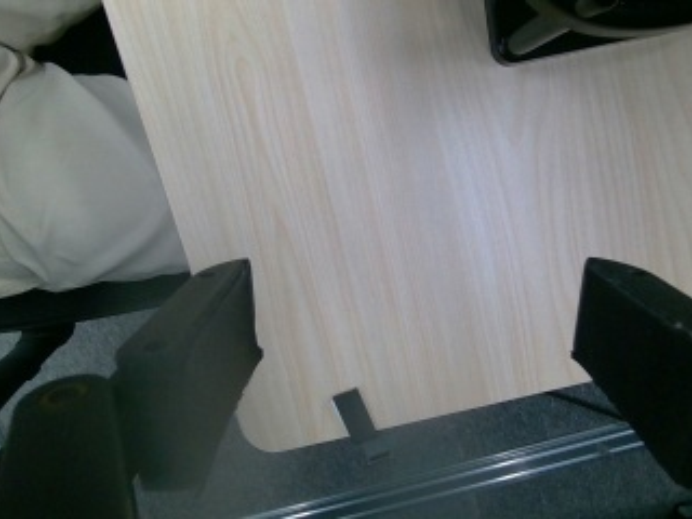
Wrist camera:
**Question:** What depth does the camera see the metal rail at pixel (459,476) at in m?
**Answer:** about 1.112 metres

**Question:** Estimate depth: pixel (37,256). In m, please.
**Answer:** about 0.410 metres

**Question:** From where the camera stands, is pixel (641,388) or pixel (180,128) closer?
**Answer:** pixel (641,388)

